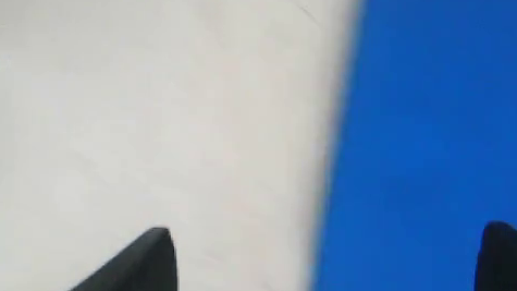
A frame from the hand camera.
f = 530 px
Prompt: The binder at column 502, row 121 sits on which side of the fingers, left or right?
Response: right

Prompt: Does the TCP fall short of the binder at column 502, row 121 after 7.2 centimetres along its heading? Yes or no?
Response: yes

